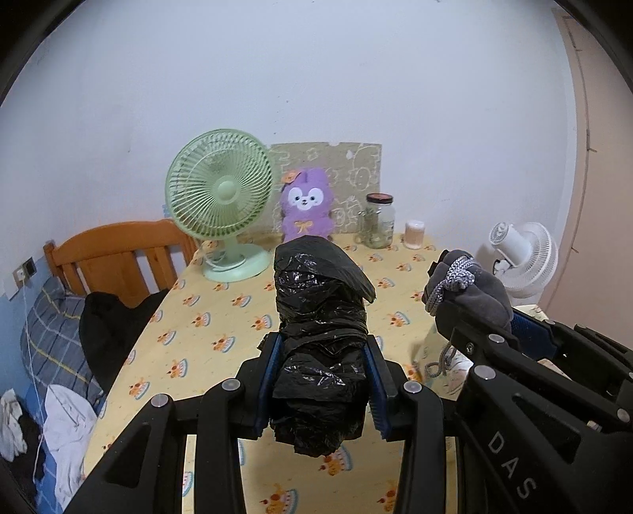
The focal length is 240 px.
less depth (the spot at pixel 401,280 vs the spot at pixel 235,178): The spot at pixel 235,178
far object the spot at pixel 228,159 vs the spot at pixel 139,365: The spot at pixel 228,159
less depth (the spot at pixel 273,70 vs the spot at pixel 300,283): The spot at pixel 300,283
